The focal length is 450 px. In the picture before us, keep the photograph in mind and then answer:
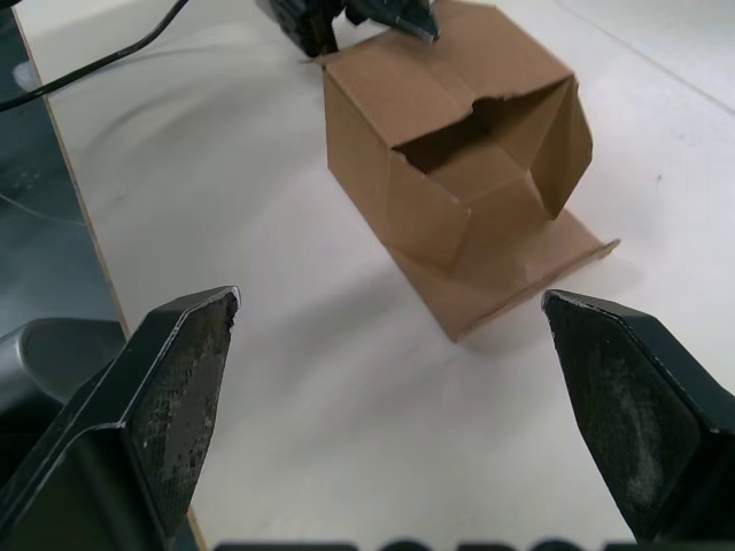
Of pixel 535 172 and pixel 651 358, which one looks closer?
pixel 651 358

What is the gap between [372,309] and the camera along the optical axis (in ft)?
0.747

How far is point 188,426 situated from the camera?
2.89 inches

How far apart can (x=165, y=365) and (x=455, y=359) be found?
164 mm

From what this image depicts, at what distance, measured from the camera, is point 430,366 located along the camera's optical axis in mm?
211

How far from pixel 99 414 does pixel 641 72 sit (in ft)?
1.342

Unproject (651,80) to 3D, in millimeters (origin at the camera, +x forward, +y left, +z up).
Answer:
(334, -212, 144)

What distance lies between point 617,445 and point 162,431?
0.237ft

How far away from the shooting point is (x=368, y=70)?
216mm

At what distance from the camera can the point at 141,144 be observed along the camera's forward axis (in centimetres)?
28.7

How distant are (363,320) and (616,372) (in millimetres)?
157

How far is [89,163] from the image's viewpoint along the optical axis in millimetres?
284

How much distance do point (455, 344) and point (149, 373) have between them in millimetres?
170

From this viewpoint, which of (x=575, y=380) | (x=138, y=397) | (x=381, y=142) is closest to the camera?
(x=138, y=397)

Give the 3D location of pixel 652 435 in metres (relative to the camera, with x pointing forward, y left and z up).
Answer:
(0.065, -0.042, -0.024)

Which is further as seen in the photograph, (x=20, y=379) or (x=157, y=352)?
(x=20, y=379)

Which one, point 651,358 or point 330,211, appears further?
point 330,211

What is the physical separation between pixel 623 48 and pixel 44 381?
493 millimetres

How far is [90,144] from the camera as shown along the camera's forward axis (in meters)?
0.291

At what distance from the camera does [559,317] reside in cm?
9.9

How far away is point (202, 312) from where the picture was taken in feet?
0.267

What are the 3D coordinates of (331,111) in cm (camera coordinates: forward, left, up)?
(22.9, 2.0, 8.2)

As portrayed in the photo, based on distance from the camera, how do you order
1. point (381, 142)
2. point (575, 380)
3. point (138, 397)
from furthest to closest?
1. point (381, 142)
2. point (575, 380)
3. point (138, 397)
